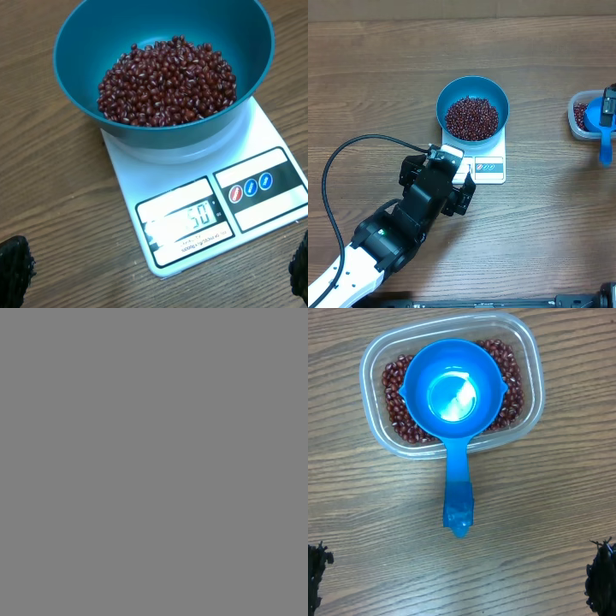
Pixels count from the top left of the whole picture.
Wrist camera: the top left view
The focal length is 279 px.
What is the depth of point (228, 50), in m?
0.265
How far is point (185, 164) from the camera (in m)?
0.248
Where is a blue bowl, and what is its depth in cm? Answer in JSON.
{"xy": [74, 53], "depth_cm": 23.5}
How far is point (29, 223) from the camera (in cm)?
25.7
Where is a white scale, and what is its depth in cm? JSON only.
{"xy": [262, 128], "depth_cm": 25.8}
